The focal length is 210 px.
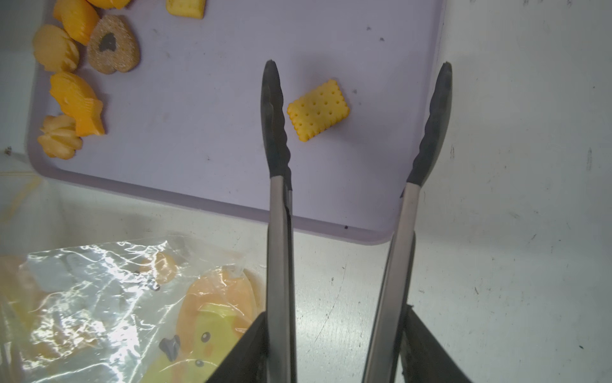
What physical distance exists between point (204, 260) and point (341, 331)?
13.7 cm

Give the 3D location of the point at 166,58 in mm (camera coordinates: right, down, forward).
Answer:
(-147, -127, 211)

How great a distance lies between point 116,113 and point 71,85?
0.144 feet

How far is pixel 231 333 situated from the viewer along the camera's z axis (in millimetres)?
193

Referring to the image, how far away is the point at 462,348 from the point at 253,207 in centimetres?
20.2

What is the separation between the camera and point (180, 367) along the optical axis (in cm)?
19.6

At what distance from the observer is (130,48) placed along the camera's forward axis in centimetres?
20.9

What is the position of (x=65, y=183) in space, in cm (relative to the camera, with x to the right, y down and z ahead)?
(-25.8, -1.3, 22.2)

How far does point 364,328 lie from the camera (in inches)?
7.09

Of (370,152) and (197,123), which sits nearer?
(370,152)

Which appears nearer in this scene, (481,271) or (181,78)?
(481,271)

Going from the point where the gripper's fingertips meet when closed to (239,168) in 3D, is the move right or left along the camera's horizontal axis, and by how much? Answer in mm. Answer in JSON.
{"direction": "left", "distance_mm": 70}

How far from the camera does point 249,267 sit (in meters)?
0.194

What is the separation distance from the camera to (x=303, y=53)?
0.633ft

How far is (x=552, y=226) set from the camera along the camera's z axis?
6.53 inches

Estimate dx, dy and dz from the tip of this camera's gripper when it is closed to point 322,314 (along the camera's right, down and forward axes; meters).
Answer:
(0.006, 0.044, 0.089)

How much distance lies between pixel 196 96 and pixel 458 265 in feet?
0.891

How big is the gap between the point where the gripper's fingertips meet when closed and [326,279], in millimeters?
92

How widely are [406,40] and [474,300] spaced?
0.208m

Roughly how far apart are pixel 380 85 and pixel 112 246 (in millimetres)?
293

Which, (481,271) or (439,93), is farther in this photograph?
(481,271)

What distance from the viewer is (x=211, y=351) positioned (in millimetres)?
193

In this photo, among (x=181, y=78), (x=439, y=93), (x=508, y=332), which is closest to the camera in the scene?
(x=439, y=93)

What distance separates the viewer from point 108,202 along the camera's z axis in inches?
8.48

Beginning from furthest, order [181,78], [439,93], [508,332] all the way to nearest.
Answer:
[181,78] > [508,332] > [439,93]

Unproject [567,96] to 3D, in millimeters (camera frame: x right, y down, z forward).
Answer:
(198, -74, 168)

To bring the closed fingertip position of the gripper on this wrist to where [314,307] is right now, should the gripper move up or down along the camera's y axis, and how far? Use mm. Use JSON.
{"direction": "down", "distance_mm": 39}
